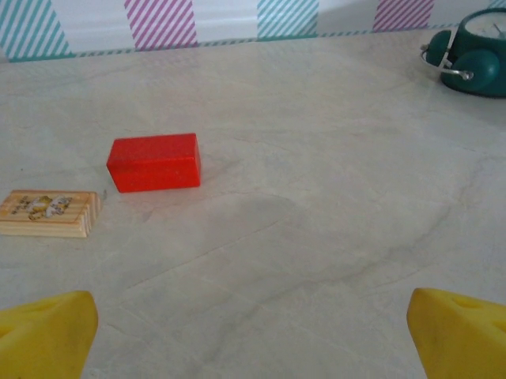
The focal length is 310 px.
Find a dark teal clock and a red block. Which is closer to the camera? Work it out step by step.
Dark teal clock: at (474, 55), depth ≈ 27.9 cm
Red block: at (154, 162), depth ≈ 20.9 cm
Depths: 20.9 < 27.9
Closer to the camera: red block
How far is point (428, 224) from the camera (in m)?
0.201
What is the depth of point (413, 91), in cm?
31.9
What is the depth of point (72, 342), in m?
0.082
